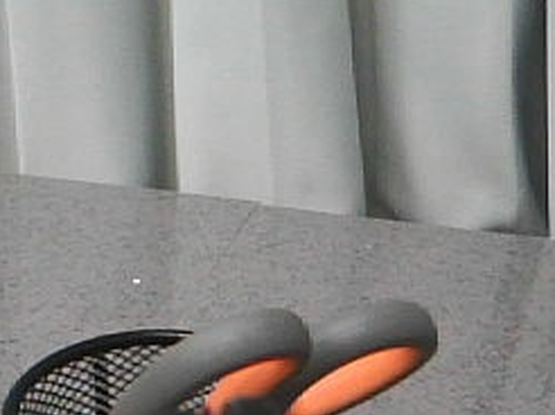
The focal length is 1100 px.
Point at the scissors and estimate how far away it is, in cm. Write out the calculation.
Pixel: (314, 373)
Edge pixels: (112, 409), (437, 333)
Span in the image = sqrt((437 - 112)^2 + (409 - 333)^2) = 334 px
Real span ≈ 7.8 cm
Depth = focal length * real span / span in the image = 1100 * 7.8 / 334 = 25.7 cm
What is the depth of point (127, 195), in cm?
74.2
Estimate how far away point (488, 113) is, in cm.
71.4
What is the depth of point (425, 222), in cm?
75.6
